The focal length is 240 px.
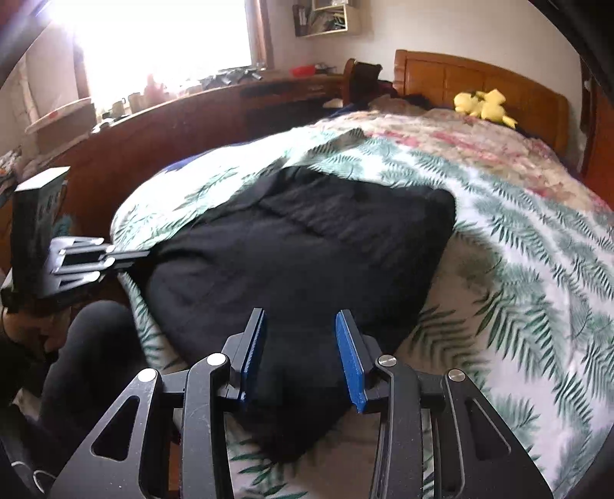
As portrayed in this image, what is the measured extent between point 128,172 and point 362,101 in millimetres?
1366

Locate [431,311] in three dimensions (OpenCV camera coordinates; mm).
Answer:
(126, 55, 198)

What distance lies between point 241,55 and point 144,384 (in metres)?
2.167

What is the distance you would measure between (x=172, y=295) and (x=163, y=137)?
109.9 centimetres

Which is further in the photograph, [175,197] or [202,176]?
[202,176]

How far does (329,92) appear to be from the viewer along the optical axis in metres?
1.576

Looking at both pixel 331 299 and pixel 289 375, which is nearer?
pixel 289 375

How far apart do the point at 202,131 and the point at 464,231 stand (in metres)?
1.230

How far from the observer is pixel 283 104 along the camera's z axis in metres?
1.354

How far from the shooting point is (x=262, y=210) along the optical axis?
21.9cm

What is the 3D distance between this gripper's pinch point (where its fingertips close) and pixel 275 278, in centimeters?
4.0

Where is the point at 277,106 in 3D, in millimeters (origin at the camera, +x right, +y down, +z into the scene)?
(-148, -970, 1328)

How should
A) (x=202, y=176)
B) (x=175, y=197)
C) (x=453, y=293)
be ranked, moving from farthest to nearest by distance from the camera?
(x=202, y=176), (x=175, y=197), (x=453, y=293)

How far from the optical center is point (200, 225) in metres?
0.217

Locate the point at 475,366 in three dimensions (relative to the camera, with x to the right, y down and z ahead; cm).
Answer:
(15.3, 9.8, 14.6)

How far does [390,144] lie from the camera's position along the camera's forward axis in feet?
2.016

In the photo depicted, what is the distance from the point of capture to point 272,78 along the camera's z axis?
1.352m

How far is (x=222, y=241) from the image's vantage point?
0.192 meters

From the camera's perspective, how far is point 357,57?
1.532 metres

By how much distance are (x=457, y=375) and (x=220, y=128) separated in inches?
53.99

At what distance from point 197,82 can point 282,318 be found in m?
1.406

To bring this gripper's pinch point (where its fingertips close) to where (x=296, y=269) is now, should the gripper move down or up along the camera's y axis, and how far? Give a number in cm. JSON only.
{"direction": "up", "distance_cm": 2.6}

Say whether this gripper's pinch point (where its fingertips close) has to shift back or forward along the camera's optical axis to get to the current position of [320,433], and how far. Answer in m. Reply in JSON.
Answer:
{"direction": "back", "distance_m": 0.035}

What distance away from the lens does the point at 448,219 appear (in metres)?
0.216

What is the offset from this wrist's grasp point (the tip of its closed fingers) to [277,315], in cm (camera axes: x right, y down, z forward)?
(-1.5, 0.0, 0.8)

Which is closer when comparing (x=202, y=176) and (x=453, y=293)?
(x=453, y=293)

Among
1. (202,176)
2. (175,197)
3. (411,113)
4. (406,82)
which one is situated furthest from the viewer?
(406,82)
